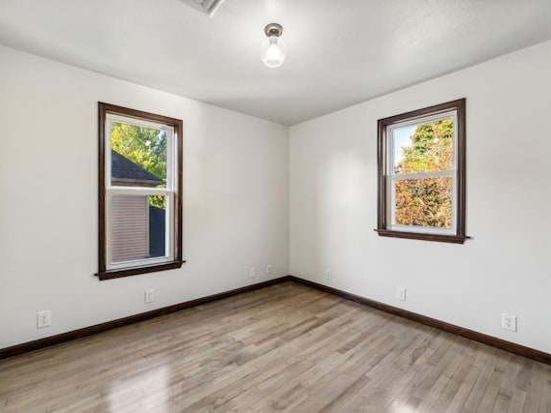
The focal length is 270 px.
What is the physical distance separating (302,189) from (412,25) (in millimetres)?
2548

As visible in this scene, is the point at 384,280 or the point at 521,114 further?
the point at 384,280

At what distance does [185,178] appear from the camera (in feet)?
10.4

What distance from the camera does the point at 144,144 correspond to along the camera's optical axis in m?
2.95

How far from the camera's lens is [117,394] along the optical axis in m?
1.74

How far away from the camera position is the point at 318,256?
396cm

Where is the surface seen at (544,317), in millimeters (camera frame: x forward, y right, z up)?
(2178, 2137, -885)

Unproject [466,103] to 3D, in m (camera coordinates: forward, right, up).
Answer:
(2.56, 1.79, 0.97)

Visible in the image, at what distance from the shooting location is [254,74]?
2635 mm

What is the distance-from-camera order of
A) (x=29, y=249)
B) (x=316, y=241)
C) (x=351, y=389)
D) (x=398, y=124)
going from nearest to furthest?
(x=351, y=389) → (x=29, y=249) → (x=398, y=124) → (x=316, y=241)

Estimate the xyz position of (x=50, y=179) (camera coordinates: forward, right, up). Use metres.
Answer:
(2.29, -1.99, 0.24)

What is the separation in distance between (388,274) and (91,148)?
135 inches

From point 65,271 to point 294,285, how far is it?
9.50 feet

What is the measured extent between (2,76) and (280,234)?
138 inches

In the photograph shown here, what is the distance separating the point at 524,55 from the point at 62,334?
183 inches

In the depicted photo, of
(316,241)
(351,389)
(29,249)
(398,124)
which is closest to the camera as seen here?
(351,389)

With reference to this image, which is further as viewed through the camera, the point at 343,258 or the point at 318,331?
the point at 343,258

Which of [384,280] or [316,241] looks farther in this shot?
[316,241]

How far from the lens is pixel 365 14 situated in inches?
70.9

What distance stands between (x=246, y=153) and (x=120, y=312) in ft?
8.10

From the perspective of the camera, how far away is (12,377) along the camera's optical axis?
187cm

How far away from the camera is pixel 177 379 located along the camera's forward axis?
190 cm

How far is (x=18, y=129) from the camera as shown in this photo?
84.4 inches
